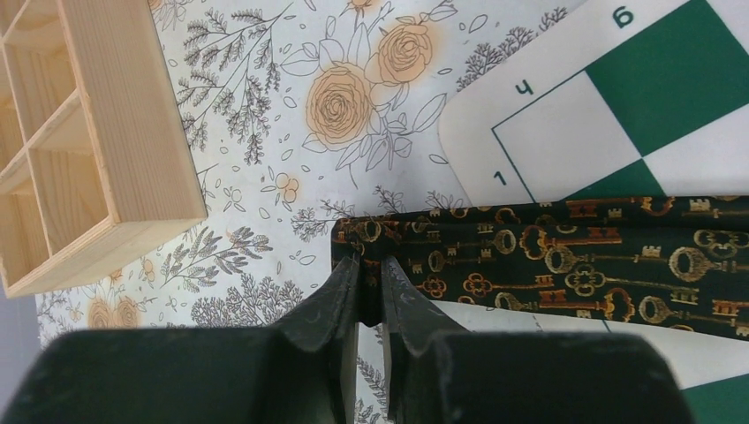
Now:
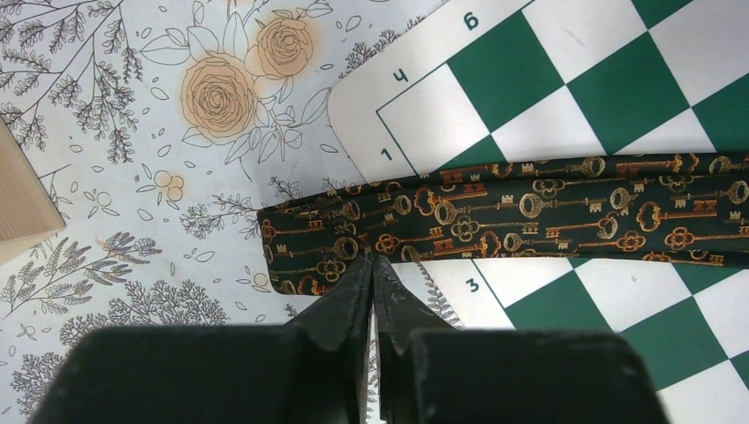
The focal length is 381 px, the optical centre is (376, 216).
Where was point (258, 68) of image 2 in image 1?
[376, 75]
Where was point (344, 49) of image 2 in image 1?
[464, 52]
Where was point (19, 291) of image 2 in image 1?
[172, 267]
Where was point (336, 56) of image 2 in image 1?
[456, 60]
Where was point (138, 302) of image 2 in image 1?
[248, 294]
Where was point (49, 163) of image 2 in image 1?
[205, 162]
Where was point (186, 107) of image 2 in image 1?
[310, 114]
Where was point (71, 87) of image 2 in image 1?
[228, 98]
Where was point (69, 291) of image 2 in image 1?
[202, 274]
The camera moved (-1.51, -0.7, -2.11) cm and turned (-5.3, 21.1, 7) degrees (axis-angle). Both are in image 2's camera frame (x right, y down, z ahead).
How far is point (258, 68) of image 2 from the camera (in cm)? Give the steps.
Same point in image 1: (376, 75)
Lens distortion: small
Without the rotation = (376, 75) rotated by (5.3, -21.1, -7) degrees = (203, 30)
Parallax in x = 203 - 258 = -55 px
Pixels from centre = 203 - 376 = -173 px
Depth = (focal length × move right - pixels from centre × move ahead) / parallax = (381 × (-1.51) - (-173) × (-2.11)) / (-55) = (-575.31 - 365.03) / (-55) = -940.34 / (-55) = 17.1 cm
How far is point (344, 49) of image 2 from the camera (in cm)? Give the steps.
Same point in image 1: (464, 52)
Lens distortion: small
Without the rotation = (464, 52) rotated by (5.3, -21.1, -7) degrees = (299, 8)
Parallax in x = 299 - 344 = -45 px
Pixels from centre = 299 - 376 = -77 px
Depth = (focal length × move right - pixels from centre × move ahead) / parallax = (381 × (-1.51) - (-77) × (-2.11)) / (-45) = (-575.31 - 162.47) / (-45) = -737.78 / (-45) = 16.4 cm
